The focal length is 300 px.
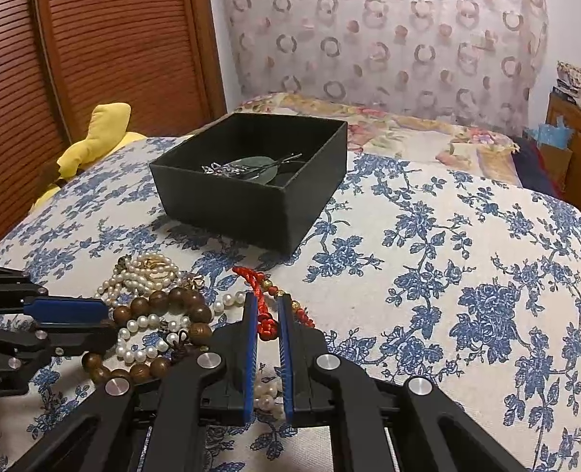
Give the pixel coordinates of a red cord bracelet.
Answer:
[264, 315]

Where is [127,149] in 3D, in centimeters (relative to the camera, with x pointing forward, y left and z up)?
(42.1, 26.7, 14.4)

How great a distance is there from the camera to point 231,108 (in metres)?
2.257

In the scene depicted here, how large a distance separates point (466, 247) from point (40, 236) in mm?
437

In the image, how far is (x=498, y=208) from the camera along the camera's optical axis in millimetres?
235

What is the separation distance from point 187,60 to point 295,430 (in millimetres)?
1390

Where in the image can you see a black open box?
(265, 190)

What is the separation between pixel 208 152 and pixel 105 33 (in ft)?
2.949

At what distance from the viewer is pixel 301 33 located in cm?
171.9

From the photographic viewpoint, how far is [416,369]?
0.138 metres

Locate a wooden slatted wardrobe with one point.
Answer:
[30,51]

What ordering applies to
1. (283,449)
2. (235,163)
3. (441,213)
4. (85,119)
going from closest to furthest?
1. (283,449)
2. (441,213)
3. (235,163)
4. (85,119)

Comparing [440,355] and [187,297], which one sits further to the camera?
[187,297]

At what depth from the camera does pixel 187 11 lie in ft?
3.200

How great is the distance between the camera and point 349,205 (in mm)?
253

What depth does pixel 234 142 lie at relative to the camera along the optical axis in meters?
0.308

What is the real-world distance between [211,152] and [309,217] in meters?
0.132

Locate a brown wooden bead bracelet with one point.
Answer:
(157, 309)

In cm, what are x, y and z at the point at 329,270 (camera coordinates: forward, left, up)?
(19.8, -2.6, -2.3)

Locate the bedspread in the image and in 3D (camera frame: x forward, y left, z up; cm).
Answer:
(462, 291), at (17.3, -11.6, -3.7)

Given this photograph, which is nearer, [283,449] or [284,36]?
[283,449]

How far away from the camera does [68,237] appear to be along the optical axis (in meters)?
0.250

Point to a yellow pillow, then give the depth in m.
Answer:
[102,137], 0.572 m
